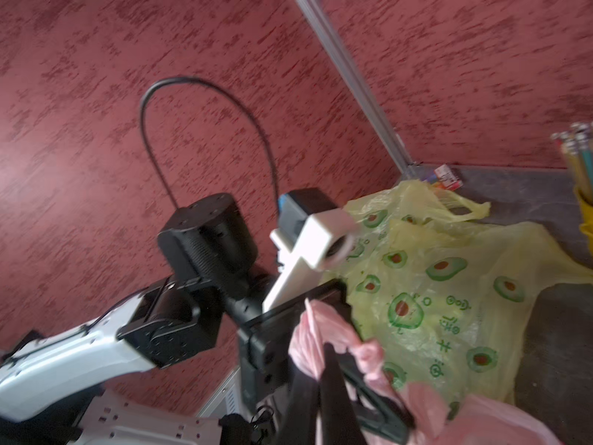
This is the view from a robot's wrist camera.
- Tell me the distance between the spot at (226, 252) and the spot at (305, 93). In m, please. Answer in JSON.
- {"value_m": 0.578}
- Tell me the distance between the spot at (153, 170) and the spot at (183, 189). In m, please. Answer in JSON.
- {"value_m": 0.070}
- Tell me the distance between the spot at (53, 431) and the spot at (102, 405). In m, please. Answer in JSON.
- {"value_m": 0.050}
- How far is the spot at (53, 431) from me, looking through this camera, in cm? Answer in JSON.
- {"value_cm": 32.2}
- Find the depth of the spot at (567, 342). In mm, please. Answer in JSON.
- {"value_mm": 305}
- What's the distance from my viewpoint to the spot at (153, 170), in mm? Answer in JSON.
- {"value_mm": 592}
